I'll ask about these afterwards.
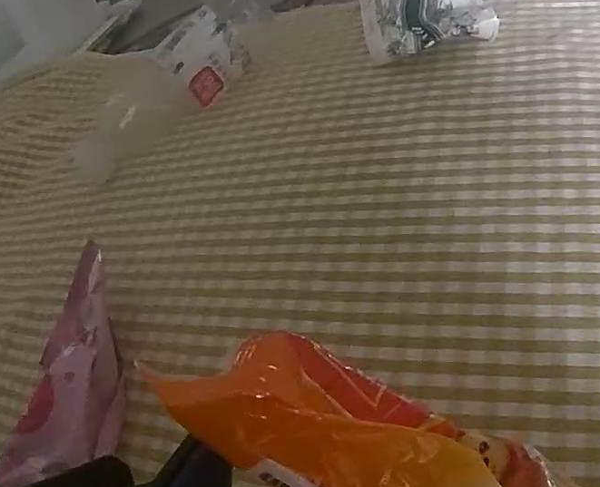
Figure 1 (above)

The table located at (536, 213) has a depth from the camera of 22.2 cm.
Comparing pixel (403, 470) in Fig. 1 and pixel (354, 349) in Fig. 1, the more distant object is pixel (354, 349) in Fig. 1.
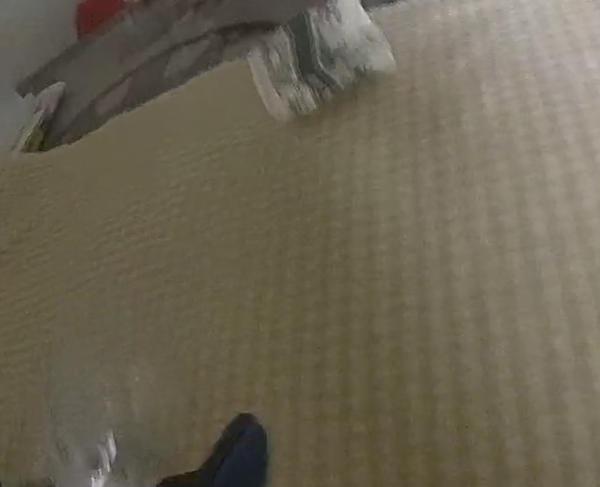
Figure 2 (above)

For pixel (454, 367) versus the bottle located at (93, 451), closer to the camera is pixel (454, 367).
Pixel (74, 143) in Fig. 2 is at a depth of 53.5 cm.
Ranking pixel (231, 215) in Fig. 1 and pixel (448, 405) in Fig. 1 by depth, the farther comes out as pixel (231, 215) in Fig. 1.
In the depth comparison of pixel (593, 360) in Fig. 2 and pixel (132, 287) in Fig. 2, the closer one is pixel (593, 360) in Fig. 2.
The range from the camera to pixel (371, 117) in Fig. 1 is 30.8 cm.
